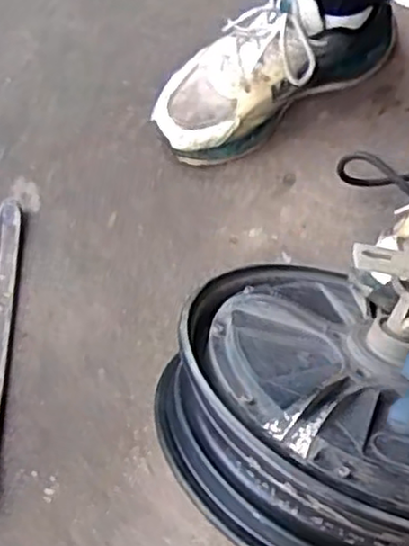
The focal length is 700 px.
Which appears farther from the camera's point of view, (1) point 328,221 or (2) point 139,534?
(1) point 328,221

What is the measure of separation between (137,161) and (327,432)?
1.258 feet

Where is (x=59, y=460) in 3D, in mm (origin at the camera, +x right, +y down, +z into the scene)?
(-119, 154, 554)

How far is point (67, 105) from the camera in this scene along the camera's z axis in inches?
27.59

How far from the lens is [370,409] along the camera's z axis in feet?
1.333

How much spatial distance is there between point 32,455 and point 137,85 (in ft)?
1.248

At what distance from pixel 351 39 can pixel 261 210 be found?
16.5cm

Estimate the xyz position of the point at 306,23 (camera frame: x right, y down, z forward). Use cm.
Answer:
(8.5, -20.7, 61.7)

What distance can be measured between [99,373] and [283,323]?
0.658ft

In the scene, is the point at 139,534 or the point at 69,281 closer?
the point at 139,534

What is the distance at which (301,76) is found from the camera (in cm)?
63.6

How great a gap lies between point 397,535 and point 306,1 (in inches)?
17.26

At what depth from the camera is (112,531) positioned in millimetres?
530

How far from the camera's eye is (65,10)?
2.453ft

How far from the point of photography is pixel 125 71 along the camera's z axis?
723 millimetres

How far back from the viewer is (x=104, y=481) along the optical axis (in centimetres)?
54.9

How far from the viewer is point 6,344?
592 millimetres

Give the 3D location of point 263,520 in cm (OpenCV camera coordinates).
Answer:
(3.3, 14.0, 38.5)

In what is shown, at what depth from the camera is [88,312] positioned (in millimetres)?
616

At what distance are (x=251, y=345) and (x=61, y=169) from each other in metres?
0.323
